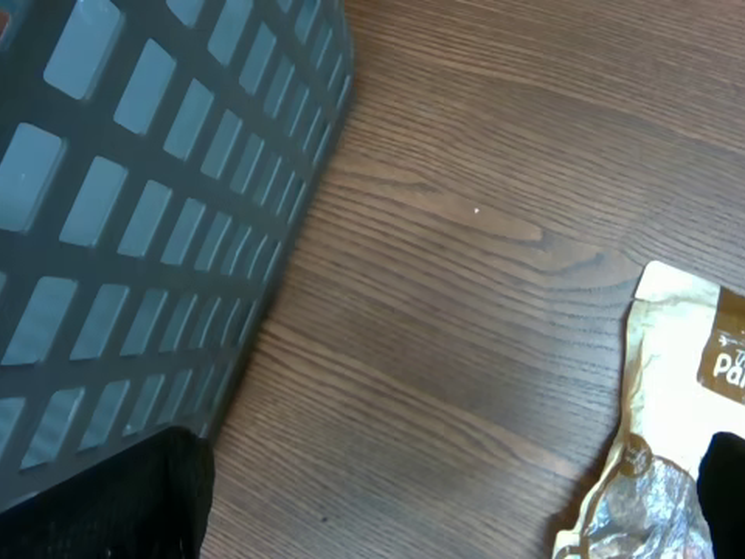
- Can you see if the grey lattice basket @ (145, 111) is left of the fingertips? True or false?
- True.
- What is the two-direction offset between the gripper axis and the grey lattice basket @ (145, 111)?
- Left 91 millimetres, up 51 millimetres.
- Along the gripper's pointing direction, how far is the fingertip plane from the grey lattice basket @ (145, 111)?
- 88 millimetres.
